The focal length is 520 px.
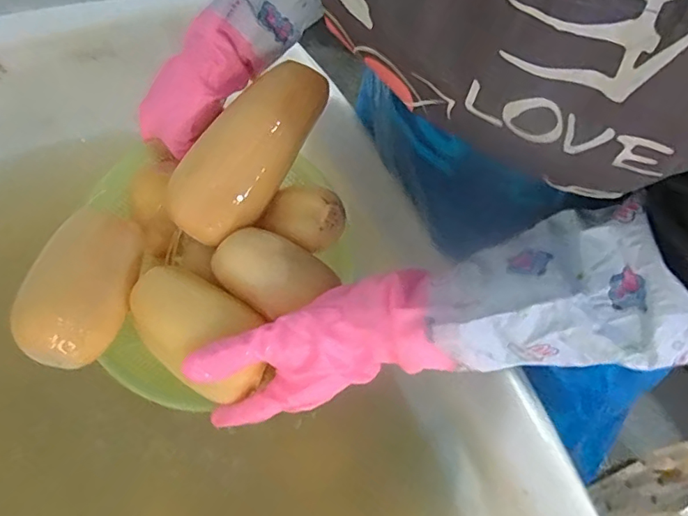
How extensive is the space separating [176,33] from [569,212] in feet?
2.348

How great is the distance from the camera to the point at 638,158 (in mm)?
223

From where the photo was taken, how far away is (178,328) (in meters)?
0.407

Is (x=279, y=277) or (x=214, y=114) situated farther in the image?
(x=214, y=114)

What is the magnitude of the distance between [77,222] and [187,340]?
15.2 centimetres

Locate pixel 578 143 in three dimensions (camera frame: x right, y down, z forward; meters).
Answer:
(0.100, -0.050, 0.230)

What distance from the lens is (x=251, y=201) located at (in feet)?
1.465

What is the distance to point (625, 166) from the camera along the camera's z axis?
230 mm

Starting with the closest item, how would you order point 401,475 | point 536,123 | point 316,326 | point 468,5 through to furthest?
point 468,5 < point 536,123 < point 316,326 < point 401,475

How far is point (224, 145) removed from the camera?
420 millimetres

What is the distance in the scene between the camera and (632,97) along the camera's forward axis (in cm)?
19.5

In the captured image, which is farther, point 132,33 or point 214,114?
point 132,33

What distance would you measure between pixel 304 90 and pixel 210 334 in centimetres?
21.8

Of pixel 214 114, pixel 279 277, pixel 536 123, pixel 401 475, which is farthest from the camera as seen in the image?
pixel 401 475

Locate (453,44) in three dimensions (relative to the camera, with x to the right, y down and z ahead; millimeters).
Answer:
(48, -95, 227)

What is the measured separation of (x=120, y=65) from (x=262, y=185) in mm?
501

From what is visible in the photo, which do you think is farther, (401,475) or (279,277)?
(401,475)

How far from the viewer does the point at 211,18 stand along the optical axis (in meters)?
0.415

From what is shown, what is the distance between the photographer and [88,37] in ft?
2.301

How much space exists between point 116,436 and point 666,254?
0.668 meters

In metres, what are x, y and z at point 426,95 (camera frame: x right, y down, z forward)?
(0.042, -0.085, 0.267)

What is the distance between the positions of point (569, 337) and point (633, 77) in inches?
6.56

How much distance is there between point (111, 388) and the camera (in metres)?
0.711
